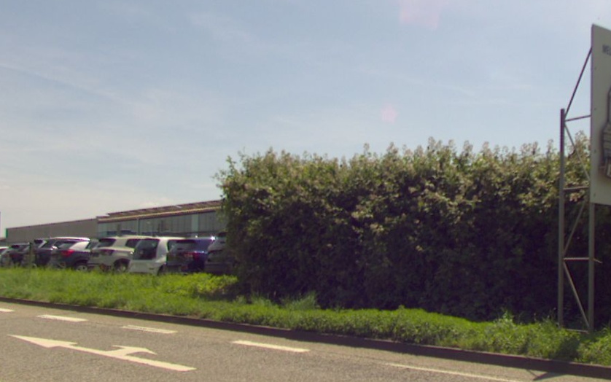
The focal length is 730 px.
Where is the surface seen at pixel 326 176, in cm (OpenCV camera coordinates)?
(47, -31, 1550)

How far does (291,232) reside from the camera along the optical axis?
50.2ft

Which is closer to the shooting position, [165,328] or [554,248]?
[554,248]

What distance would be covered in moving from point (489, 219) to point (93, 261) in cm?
1631

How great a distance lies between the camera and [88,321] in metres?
15.1

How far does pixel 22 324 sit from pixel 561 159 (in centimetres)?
1063

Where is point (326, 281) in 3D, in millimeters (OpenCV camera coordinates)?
(423, 1681, 13935)

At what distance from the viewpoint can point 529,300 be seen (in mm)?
12099

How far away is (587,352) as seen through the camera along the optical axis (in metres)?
7.85

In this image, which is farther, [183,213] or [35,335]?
[183,213]

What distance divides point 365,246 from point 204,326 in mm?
3478

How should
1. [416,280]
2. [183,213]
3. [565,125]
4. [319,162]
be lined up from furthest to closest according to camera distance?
[183,213]
[319,162]
[416,280]
[565,125]

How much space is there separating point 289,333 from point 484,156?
4.93 meters

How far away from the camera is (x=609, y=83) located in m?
9.58

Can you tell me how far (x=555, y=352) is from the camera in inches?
318

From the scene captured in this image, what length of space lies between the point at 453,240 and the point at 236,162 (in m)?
7.04

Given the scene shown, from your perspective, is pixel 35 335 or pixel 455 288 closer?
pixel 455 288

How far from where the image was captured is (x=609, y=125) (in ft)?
31.1

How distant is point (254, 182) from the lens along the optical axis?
16.5 meters

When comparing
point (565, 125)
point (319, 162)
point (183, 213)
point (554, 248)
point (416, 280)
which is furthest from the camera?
point (183, 213)

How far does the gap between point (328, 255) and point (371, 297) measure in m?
1.67

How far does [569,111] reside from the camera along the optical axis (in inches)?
381

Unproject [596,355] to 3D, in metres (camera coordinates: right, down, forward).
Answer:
(3.21, 1.76, 7.77)
